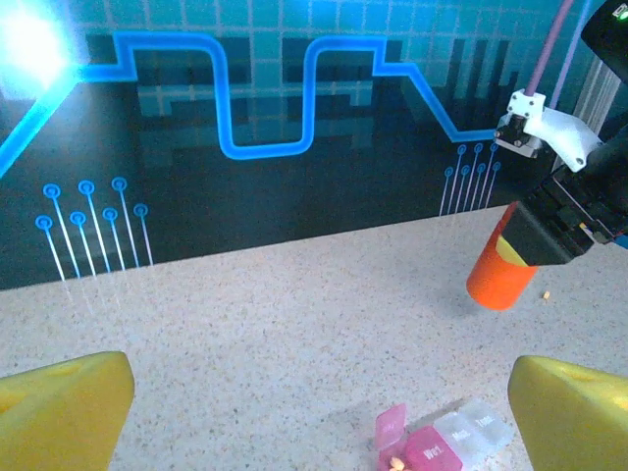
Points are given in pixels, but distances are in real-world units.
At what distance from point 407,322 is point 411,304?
35 millimetres

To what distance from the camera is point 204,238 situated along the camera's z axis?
55.4cm

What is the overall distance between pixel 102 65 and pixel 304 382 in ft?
1.315

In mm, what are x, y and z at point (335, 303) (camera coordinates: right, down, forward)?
(27, 87, 485)

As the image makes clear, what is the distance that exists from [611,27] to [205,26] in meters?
0.382

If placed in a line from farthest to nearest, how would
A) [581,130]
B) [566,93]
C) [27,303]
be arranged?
[566,93] > [27,303] > [581,130]

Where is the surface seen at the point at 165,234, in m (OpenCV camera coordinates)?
(-0.206, -0.001, 0.529)

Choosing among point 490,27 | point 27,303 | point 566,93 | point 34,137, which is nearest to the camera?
point 34,137

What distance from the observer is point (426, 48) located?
0.545m

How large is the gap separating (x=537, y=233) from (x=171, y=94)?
1.362 ft

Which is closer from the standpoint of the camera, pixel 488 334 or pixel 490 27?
pixel 488 334

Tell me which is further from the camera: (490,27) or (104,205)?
(490,27)

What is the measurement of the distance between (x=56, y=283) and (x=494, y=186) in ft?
2.424

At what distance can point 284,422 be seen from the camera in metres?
0.341

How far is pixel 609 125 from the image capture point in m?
0.675

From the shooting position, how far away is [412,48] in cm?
53.8

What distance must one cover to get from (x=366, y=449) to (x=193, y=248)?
1.176 feet

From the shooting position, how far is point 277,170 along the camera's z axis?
0.548m

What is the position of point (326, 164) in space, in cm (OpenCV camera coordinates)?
(1.8, -10.6, 57.2)

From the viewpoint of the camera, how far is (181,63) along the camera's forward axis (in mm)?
441

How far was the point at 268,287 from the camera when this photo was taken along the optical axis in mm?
507

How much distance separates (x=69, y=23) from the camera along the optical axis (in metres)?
0.387
